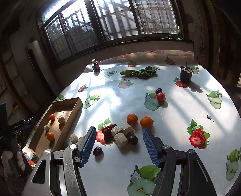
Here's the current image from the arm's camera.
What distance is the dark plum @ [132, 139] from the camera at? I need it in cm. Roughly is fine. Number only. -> 20
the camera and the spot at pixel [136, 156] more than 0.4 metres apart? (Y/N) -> N
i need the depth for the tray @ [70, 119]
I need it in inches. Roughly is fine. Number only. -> 12
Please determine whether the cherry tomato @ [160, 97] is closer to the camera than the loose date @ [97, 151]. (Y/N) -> N
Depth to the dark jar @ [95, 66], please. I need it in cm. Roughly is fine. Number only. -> 66
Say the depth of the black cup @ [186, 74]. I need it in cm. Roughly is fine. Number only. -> 30
